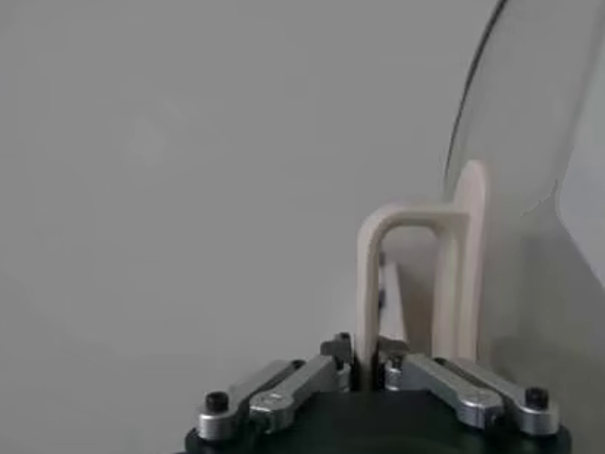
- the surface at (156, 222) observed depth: 0.673 metres.
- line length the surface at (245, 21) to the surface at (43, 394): 0.700 metres.
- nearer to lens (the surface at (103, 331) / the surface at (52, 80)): The surface at (52, 80).
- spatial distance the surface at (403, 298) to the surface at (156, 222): 0.373 metres.
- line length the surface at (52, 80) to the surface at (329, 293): 0.448 metres.
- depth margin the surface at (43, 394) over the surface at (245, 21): 0.315 metres.
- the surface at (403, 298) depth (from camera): 0.726 metres.
